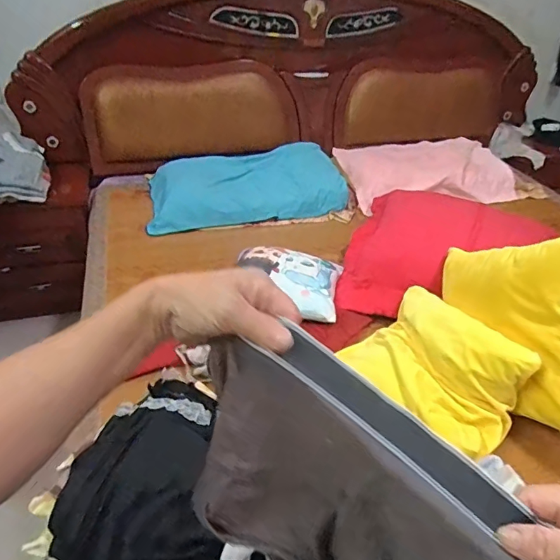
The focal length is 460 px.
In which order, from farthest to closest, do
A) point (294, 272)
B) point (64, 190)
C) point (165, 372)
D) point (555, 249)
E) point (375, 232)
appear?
1. point (64, 190)
2. point (375, 232)
3. point (294, 272)
4. point (165, 372)
5. point (555, 249)

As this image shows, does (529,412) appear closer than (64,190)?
Yes

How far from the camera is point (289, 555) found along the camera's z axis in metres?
0.414

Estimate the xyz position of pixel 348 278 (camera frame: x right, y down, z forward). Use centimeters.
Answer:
(17.6, -0.4, 117.9)

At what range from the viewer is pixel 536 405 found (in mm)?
805

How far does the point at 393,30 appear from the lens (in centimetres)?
181.1

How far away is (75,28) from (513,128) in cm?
183.1

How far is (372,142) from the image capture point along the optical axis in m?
1.964

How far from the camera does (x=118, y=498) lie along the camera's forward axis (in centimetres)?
65.2

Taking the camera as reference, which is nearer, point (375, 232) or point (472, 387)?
point (472, 387)

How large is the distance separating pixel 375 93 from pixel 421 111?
24.9 centimetres

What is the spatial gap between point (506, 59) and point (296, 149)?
1031mm

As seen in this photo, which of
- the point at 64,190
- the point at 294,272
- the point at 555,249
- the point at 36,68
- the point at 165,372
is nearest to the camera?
the point at 555,249

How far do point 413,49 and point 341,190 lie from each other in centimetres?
74.3

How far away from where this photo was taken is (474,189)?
169.3cm

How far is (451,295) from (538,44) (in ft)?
5.702

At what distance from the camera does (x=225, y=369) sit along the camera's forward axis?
372 millimetres

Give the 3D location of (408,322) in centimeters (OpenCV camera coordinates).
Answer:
(27.3, 9.0, 97.7)

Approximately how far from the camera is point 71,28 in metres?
1.628

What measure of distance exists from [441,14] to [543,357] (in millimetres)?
1562

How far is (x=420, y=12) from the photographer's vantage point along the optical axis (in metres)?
1.782

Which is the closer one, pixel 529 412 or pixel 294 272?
pixel 529 412

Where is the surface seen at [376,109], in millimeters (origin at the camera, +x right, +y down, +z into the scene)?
(401, -708, 1905)
